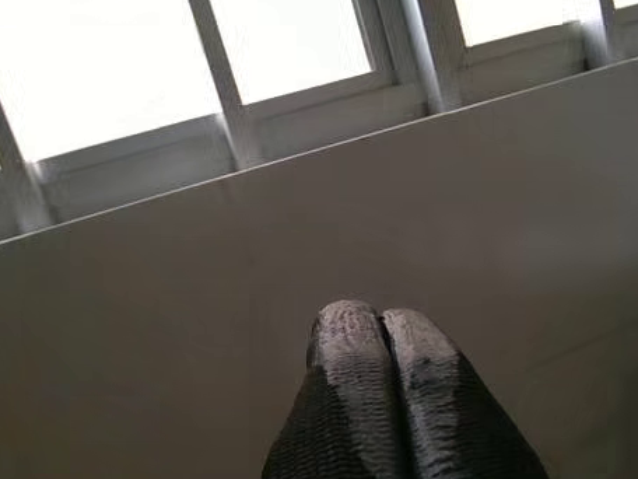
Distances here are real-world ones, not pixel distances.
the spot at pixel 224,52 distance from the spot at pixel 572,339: 35 cm.
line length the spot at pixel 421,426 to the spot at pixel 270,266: 32 cm.
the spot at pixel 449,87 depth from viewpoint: 47 cm.
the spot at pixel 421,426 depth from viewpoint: 6 cm.
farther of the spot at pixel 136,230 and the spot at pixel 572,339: The spot at pixel 572,339.
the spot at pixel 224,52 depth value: 43 cm.
